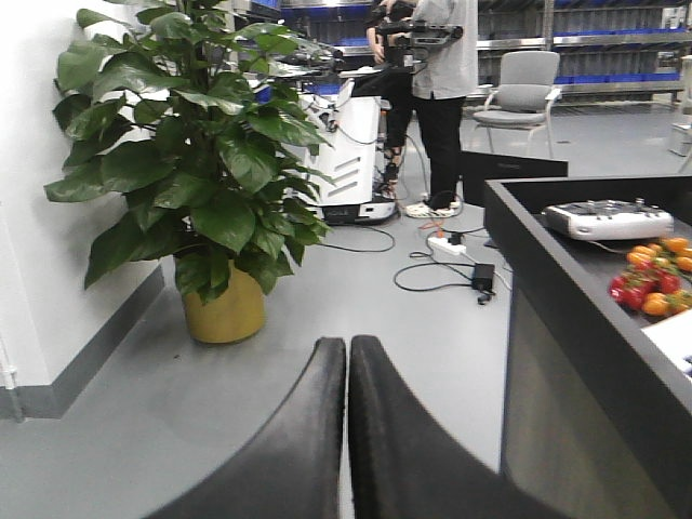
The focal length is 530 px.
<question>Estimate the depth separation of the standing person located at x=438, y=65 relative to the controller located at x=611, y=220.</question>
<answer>6.3 feet</answer>
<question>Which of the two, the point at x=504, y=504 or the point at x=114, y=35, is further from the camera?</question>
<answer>The point at x=114, y=35</answer>
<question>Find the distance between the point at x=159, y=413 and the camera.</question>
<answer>5.2 feet</answer>
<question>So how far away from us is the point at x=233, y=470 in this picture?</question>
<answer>0.2 feet</answer>
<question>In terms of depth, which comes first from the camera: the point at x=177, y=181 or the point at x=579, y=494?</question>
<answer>The point at x=579, y=494</answer>
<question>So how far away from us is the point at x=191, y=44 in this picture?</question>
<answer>5.1 feet</answer>
